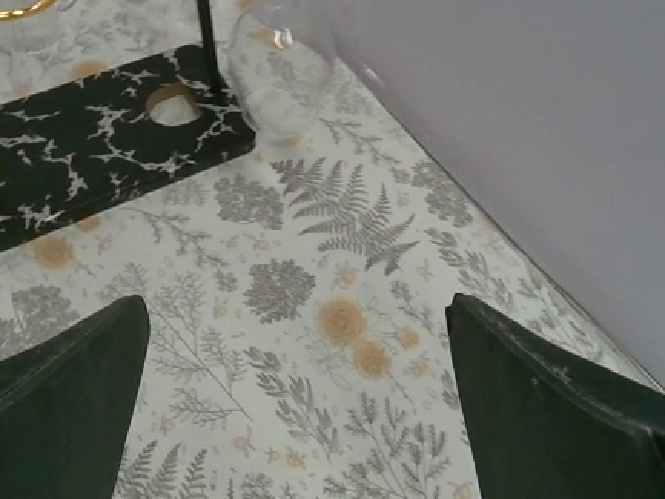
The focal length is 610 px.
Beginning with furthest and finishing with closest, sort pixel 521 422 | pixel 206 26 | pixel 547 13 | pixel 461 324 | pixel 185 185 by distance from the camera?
pixel 185 185
pixel 206 26
pixel 547 13
pixel 461 324
pixel 521 422

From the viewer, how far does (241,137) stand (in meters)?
0.564

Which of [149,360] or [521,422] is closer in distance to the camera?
[521,422]

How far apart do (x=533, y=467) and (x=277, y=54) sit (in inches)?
14.43

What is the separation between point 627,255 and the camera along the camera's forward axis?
1.643 feet

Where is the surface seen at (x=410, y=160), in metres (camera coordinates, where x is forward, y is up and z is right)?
(0.605, 0.089, 0.078)

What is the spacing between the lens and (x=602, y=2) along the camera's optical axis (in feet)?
1.343

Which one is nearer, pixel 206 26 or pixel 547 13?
pixel 547 13

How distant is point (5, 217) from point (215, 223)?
0.176 m

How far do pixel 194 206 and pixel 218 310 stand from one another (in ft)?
0.343

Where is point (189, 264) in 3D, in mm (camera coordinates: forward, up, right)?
(517, -13, -124)

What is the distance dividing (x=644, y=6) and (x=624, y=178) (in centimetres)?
12.9

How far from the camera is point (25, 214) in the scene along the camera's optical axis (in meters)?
0.494

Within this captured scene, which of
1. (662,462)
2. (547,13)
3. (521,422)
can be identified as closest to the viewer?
(662,462)

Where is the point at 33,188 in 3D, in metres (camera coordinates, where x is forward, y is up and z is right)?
(0.507, 0.053, -0.259)

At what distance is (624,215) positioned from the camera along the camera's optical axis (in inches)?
18.99

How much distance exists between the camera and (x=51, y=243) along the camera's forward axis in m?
0.506

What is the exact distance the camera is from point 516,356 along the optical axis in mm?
104

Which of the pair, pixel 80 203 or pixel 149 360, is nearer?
pixel 149 360

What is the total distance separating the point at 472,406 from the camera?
132mm

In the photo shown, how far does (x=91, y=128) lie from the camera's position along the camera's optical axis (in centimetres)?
54.3

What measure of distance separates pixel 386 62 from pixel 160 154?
0.252m

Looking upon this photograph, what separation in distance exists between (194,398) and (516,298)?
0.293 meters
